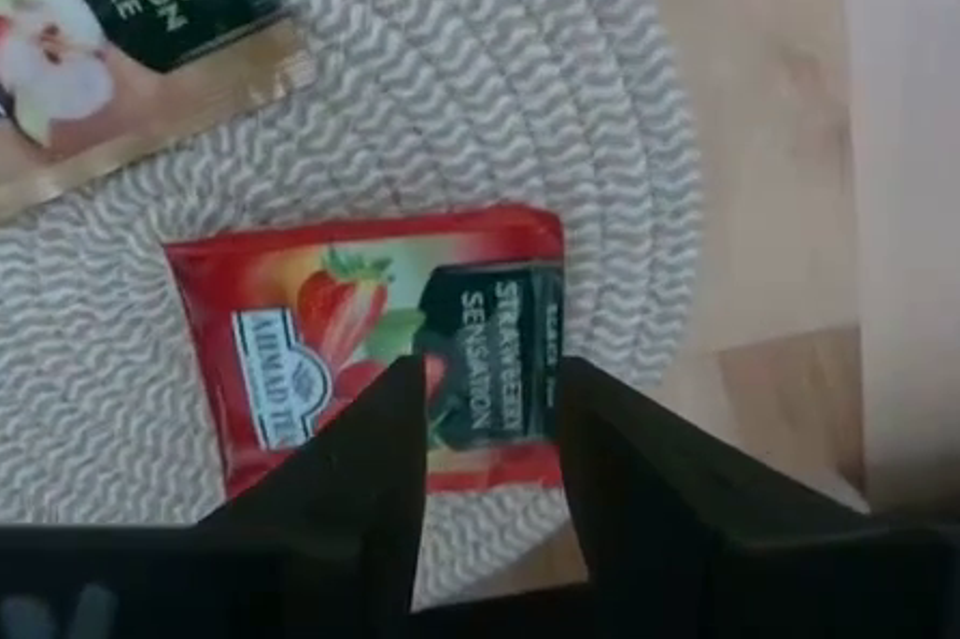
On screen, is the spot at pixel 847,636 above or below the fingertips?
below
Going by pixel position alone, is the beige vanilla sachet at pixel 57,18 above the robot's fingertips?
yes
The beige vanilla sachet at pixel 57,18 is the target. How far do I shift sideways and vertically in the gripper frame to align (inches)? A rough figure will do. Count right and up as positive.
-3, 2
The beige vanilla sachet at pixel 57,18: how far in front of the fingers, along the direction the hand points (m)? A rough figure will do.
0.03
